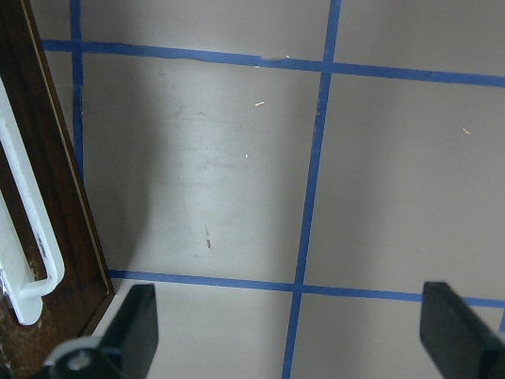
the handle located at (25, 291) side relative to gripper (left/right) = left
the handle z-depth (cm) = 30.3
